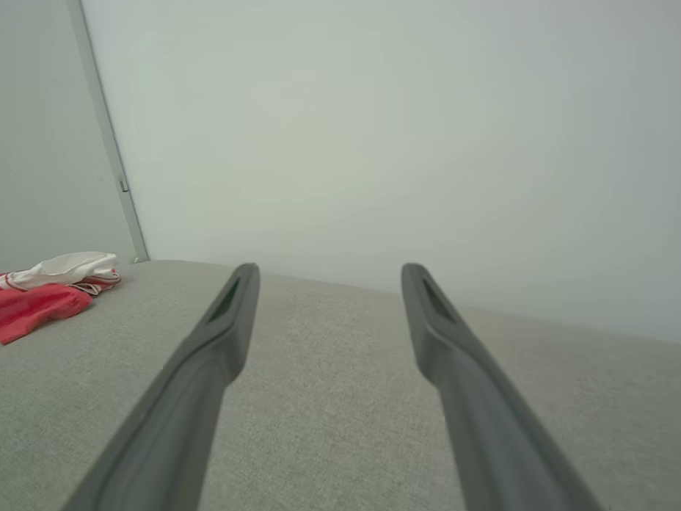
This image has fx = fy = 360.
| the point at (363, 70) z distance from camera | 58.5 cm. |
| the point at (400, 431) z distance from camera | 27.5 cm. |
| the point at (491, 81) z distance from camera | 51.4 cm. |
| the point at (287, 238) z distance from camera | 77.2 cm. |
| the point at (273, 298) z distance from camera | 49.0 cm. |
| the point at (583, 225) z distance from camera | 52.5 cm. |
